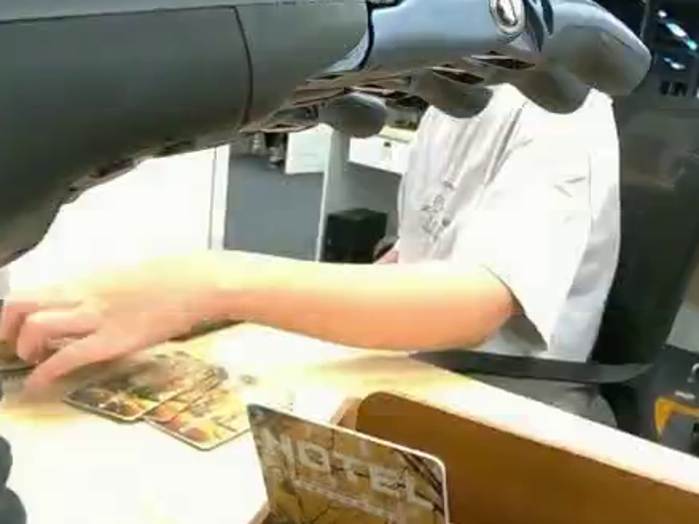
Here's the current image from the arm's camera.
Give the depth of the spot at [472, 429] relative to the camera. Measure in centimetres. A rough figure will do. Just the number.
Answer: 21
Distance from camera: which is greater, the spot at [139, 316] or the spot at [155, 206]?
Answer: spot at [155, 206]
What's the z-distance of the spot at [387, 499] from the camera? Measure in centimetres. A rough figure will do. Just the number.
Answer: 15
